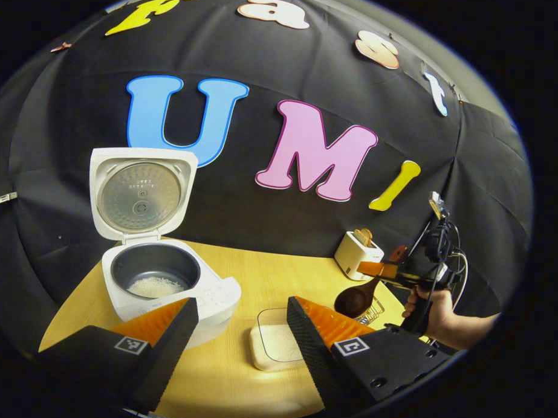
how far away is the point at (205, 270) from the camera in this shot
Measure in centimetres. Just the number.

38.3

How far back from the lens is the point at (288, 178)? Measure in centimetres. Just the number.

58.7

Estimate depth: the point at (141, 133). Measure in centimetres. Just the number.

39.1

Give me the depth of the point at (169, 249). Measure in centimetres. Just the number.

42.0

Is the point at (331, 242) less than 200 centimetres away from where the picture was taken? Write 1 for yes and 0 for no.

1

